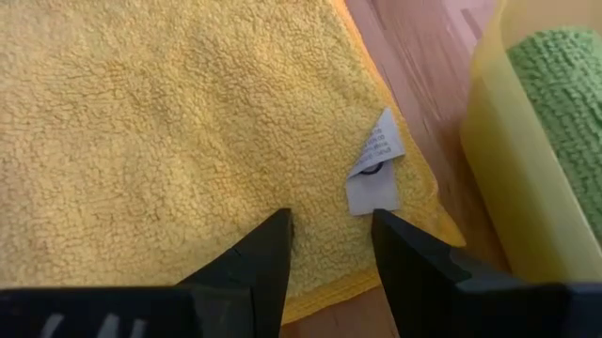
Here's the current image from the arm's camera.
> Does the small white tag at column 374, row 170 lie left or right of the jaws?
Right
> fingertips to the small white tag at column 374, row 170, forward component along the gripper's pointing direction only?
0.3in
